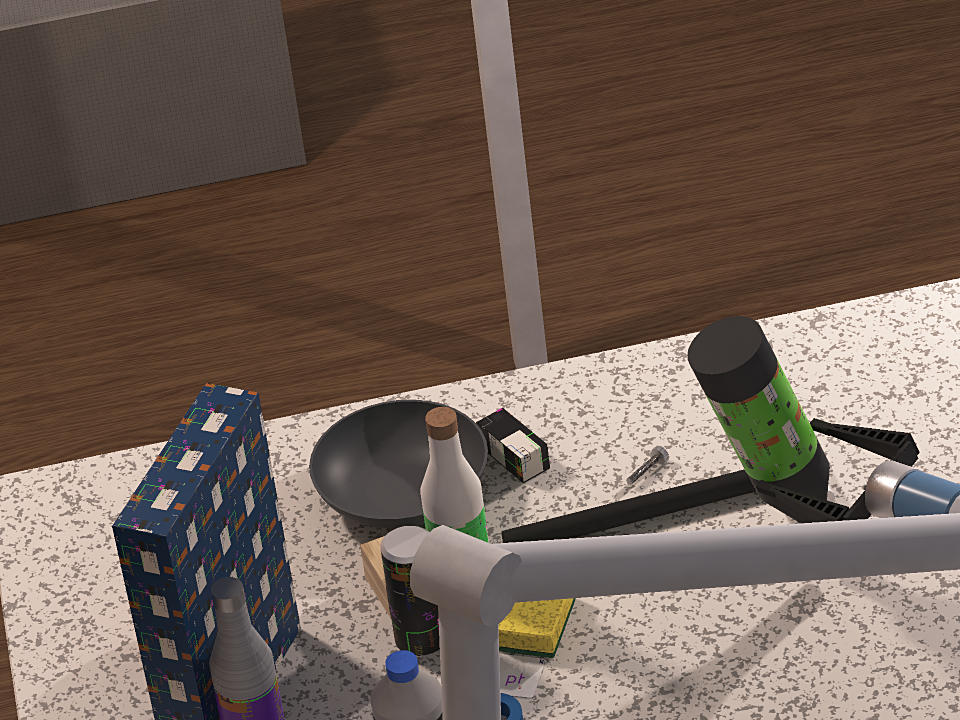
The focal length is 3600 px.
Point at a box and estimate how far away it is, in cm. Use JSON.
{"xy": [201, 543], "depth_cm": 333.7}
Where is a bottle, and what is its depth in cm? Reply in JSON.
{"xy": [759, 410], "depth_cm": 339.9}
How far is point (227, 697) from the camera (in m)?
3.373
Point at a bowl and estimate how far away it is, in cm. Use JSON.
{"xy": [384, 461], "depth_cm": 377.7}
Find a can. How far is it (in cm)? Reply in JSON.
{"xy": [402, 603], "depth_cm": 350.7}
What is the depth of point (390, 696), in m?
3.351
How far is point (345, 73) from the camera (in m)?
5.924
